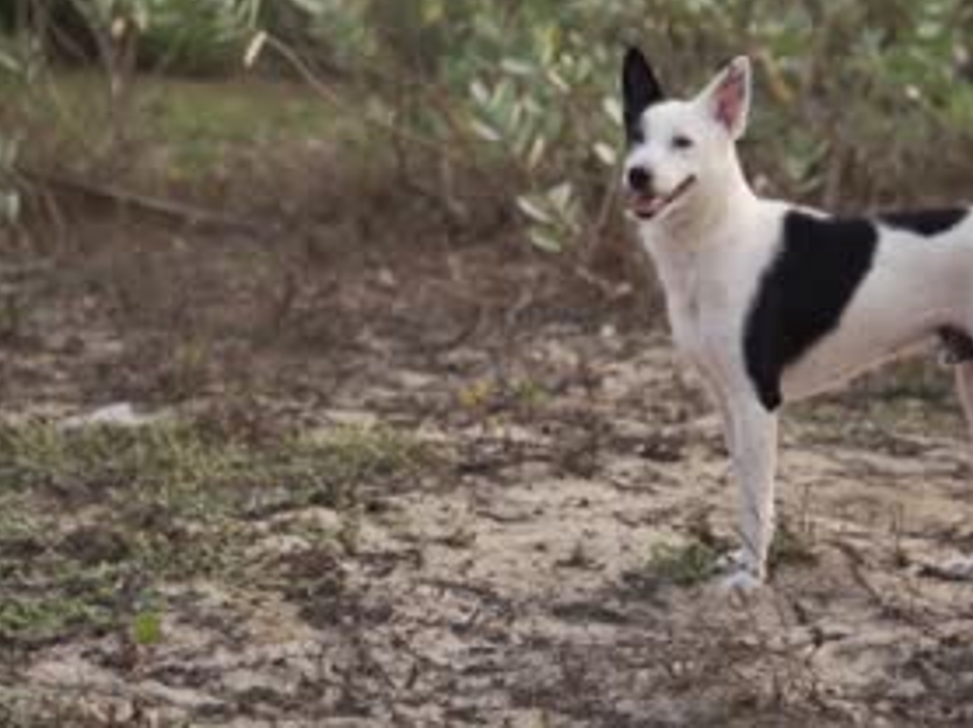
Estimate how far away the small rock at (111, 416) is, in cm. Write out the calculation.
Endpoints: (64, 418), (173, 416)
Actual span ≈ 30.5 cm
Apparent span = √((173 - 64)² + (418 - 416)²) = 109 px
Focal length ≈ 2010 px
Distance = focal length · actual span / apparent span = 2010 · 30.5 / 109 = 562.4 cm
